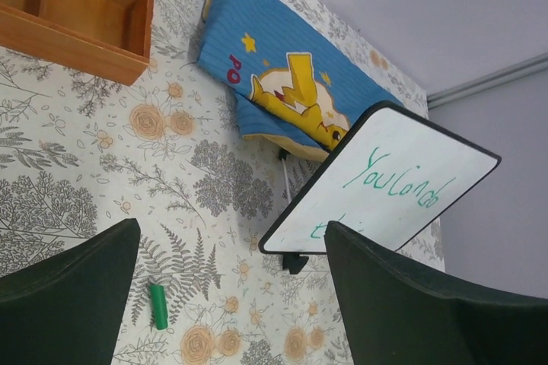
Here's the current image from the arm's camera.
Question: Would you need to subtract from the green marker cap near <157, 289>'s x-coordinate to reach the centre's x?
Answer: no

Question: Seen through the front of a slide of this image, which side holds the whiteboard near <401, 167>, right or left?
Answer: right

Question: Which way should the wrist camera pan, left or right, to push the whiteboard near <401, 167> out of the image soonest?
Answer: left

